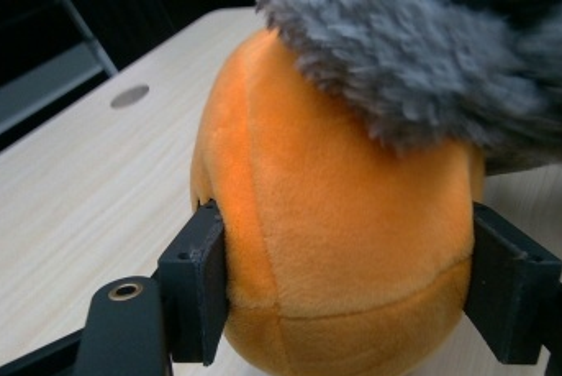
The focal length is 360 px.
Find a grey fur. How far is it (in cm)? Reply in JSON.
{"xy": [543, 94], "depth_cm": 8.1}
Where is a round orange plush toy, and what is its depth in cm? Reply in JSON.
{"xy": [346, 212], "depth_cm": 7.6}
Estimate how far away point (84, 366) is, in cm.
4.9
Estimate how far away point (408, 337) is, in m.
0.079
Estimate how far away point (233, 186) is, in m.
0.081
